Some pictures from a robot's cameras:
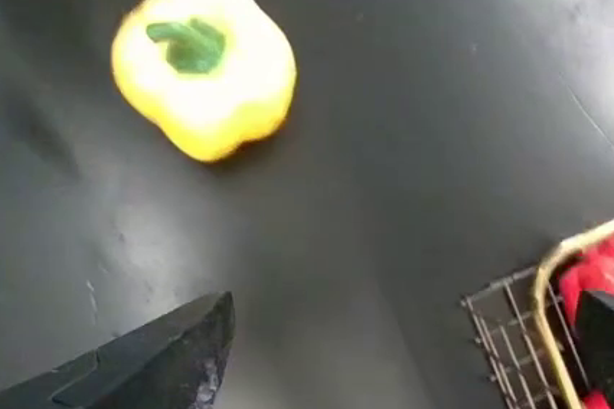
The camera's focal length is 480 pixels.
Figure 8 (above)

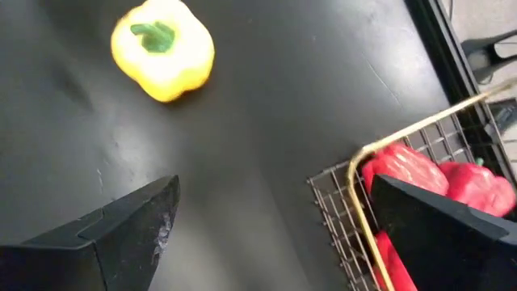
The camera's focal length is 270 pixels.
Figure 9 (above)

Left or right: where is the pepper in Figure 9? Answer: left
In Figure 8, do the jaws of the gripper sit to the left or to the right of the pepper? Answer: right
